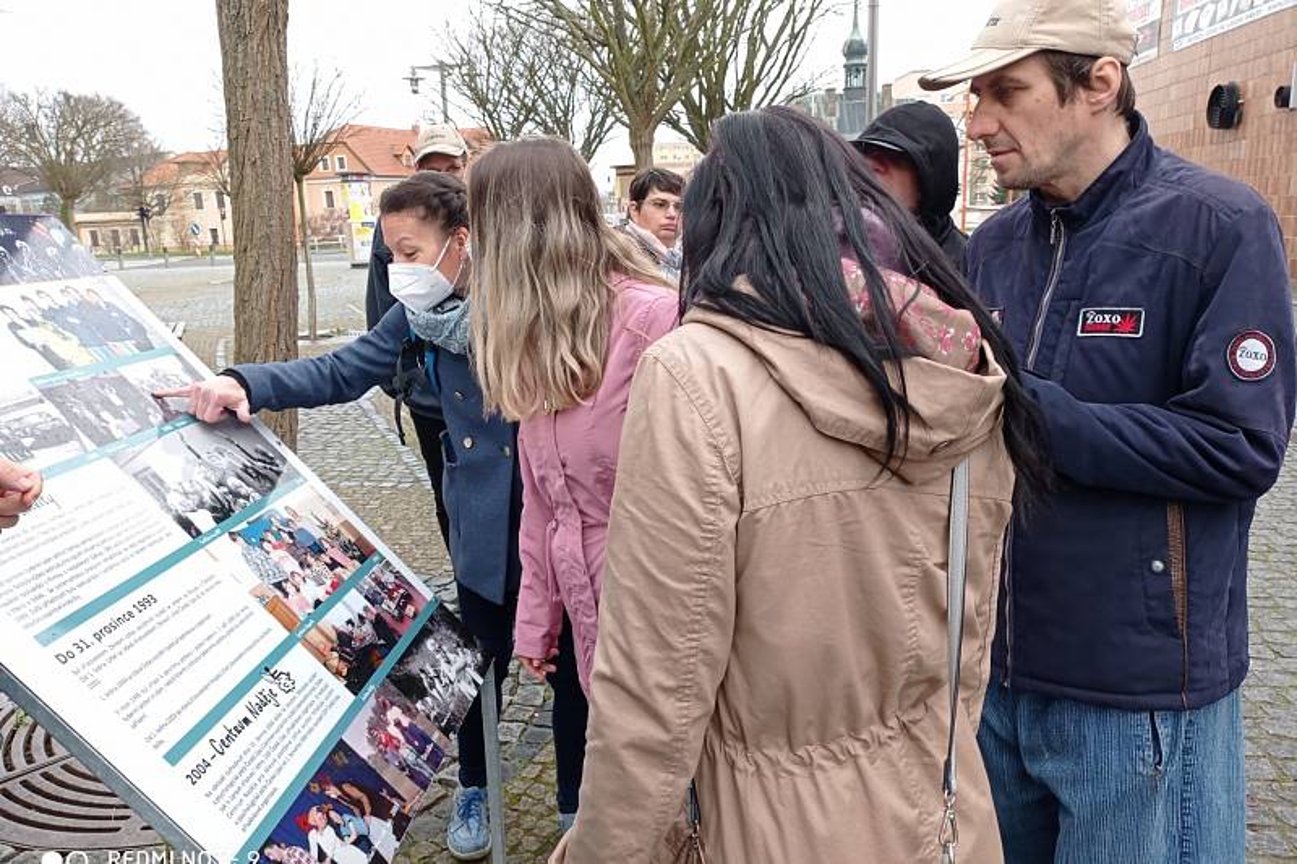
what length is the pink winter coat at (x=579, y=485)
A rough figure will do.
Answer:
Around 0.7 m
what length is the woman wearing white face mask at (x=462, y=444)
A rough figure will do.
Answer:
Around 1.5 m
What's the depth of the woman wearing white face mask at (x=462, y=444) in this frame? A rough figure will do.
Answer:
Around 3.0 m
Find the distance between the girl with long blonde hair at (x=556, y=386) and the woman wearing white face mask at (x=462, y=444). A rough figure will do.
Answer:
Around 0.5 m
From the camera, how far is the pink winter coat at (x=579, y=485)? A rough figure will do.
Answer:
Around 2.6 m
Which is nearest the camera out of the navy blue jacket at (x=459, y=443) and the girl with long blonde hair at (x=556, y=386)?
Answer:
The girl with long blonde hair
